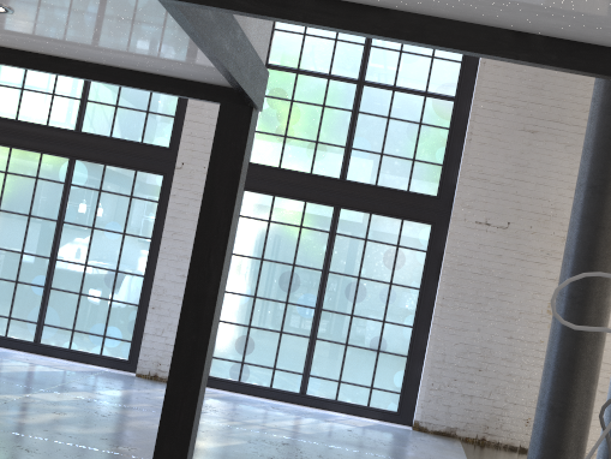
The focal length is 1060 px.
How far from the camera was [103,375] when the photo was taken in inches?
439

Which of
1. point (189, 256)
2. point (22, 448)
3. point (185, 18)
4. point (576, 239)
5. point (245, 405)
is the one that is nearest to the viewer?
point (185, 18)

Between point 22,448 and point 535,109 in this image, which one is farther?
point 535,109

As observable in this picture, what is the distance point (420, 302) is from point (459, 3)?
8838 millimetres

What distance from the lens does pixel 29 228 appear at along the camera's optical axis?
12027 mm

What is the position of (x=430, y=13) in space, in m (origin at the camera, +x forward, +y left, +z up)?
(3.02, -0.36, 0.61)

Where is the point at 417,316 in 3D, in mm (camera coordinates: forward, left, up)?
(11538, -1217, -948)

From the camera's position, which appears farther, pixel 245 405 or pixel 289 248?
pixel 289 248

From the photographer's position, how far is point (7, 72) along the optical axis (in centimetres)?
1214

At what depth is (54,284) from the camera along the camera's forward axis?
1198cm

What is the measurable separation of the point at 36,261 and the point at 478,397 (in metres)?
5.09

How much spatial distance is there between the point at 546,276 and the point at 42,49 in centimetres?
731

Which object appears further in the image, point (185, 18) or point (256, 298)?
point (256, 298)

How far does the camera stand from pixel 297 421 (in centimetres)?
1038

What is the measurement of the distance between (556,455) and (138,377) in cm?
448

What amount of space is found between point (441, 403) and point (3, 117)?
228 inches

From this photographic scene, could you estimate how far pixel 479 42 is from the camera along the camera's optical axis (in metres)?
3.03

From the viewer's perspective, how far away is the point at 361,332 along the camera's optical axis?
1165 cm

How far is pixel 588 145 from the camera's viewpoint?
9945mm

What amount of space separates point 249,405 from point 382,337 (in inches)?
67.7

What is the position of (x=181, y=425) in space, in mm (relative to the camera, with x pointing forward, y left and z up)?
(4932, 569, -906)

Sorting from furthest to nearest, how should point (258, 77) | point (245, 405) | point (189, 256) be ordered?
point (189, 256) > point (245, 405) > point (258, 77)

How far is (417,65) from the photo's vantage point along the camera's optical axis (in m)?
11.7
